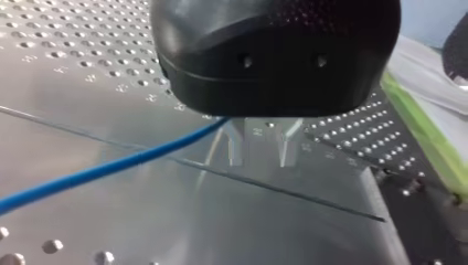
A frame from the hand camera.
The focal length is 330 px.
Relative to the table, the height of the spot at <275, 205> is 0.000 metres.
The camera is 0.129 metres above the table.
